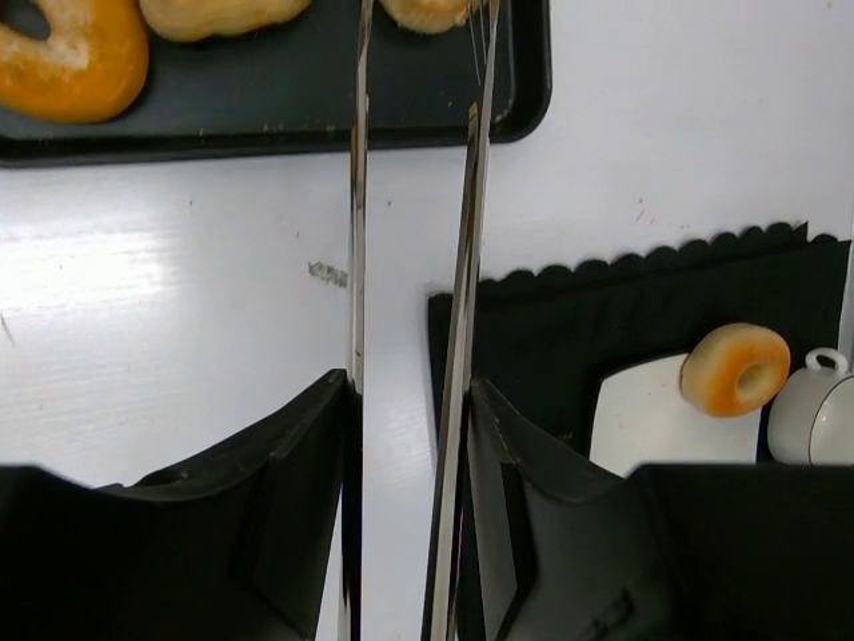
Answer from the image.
To line up with the orange bagel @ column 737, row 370, should the gripper head left or head right?
Right

From the camera's view, is my hand to the right of the black tray @ column 268, row 90?
Yes

Hey, in this wrist-cam shot, is the black tray @ column 268, row 90 down or up from the orange bagel?
Up

